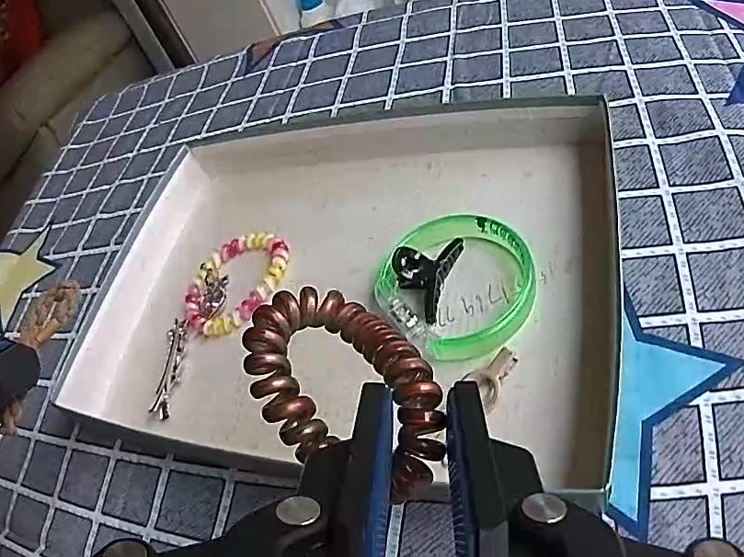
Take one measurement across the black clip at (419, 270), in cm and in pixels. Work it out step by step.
Physical span ≈ 2.7 cm
Edges: (391, 260), (444, 280)
Span in the image = √((444 − 391)² + (280 − 260)²) = 57 px
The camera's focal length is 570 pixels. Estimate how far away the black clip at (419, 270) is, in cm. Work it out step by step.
Depth = focal length × physical span ÷ span in the image = 570 × 2.7 ÷ 57 = 27.0 cm
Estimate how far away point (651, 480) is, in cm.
19.5
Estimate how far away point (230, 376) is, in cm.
28.0
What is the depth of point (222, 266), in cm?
33.1
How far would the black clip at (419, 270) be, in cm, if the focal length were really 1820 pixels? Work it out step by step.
Depth = focal length × physical span ÷ span in the image = 1820 × 2.7 ÷ 57 = 86.2 cm
